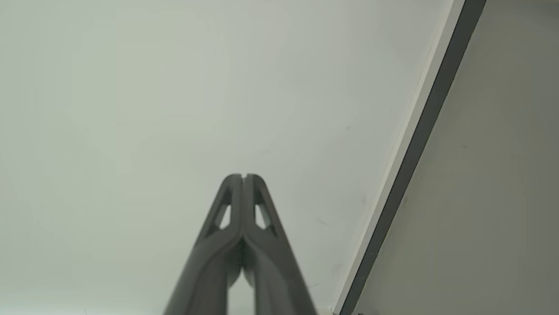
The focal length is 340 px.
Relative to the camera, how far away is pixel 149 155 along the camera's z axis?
733 millimetres

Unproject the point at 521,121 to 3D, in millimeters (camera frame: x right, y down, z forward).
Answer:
(400, -60, 588)

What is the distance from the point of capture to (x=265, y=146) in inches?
30.21

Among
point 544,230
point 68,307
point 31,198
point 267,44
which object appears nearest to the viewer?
point 544,230

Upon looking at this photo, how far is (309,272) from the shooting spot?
3.338ft

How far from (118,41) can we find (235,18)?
8.72 inches

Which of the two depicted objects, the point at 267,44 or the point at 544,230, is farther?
the point at 267,44

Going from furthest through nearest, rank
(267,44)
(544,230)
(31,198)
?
(31,198) > (267,44) > (544,230)

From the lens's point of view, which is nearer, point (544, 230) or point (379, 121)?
point (544, 230)

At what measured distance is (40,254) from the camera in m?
0.827

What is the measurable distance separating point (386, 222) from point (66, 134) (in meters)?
0.821

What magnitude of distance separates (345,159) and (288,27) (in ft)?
1.106

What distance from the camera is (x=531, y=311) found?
21.28 inches

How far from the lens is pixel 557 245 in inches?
20.11

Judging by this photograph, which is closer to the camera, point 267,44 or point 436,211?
point 267,44

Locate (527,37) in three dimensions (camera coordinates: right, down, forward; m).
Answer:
(0.408, -0.198, 0.584)

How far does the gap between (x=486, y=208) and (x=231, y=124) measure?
51.7 cm

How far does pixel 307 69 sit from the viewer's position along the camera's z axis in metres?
0.688

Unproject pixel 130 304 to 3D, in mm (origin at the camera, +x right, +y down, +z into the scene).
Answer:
(-456, 451, 982)

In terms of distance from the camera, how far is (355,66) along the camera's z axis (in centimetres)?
70.2

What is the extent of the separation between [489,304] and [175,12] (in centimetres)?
76.7

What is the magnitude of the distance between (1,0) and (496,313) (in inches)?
39.93

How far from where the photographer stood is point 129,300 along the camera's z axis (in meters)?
0.971
